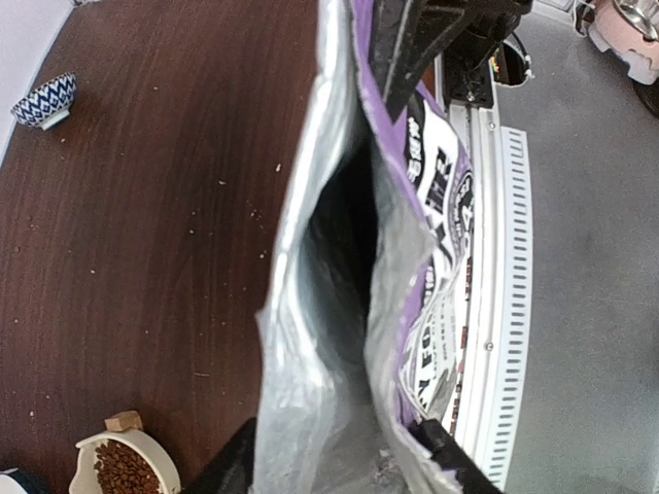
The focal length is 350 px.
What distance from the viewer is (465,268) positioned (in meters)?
0.374

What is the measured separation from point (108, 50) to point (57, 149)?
188mm

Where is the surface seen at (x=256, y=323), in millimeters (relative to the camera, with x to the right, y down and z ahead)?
(-88, 71, 362)

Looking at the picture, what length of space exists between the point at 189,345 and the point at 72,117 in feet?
1.324

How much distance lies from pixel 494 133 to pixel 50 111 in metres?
0.613

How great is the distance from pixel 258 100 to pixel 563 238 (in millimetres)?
426

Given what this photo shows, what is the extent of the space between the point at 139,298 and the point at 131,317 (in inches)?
1.00

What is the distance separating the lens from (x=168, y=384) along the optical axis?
1.146 feet

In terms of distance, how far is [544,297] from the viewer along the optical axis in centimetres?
36.8

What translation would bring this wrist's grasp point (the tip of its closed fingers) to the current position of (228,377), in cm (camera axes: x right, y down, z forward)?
(-12.2, 7.8, 25.9)

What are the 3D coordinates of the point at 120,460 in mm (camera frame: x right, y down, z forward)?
(-253, 236, 302)

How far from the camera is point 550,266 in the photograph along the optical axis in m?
0.374

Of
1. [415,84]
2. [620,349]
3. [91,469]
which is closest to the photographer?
[415,84]

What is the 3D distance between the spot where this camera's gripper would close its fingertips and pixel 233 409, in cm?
30.2

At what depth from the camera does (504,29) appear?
0.304 metres

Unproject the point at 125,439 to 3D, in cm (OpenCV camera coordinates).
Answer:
(-22.9, 19.5, 28.8)

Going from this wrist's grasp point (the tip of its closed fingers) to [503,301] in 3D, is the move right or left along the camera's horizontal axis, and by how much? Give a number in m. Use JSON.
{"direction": "right", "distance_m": 0.188}

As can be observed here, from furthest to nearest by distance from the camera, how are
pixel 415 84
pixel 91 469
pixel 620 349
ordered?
pixel 620 349, pixel 91 469, pixel 415 84

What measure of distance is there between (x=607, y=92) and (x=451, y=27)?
0.556 m

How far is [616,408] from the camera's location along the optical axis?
1.135 ft

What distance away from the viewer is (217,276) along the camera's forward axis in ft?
1.210

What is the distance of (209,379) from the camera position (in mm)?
352

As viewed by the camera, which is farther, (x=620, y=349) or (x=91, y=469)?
(x=620, y=349)

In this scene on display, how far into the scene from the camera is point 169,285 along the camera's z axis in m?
0.366

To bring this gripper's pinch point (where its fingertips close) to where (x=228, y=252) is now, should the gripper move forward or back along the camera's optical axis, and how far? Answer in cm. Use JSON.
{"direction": "forward", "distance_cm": 28.0}

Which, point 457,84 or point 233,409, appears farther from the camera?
point 457,84

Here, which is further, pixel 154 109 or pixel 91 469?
pixel 154 109
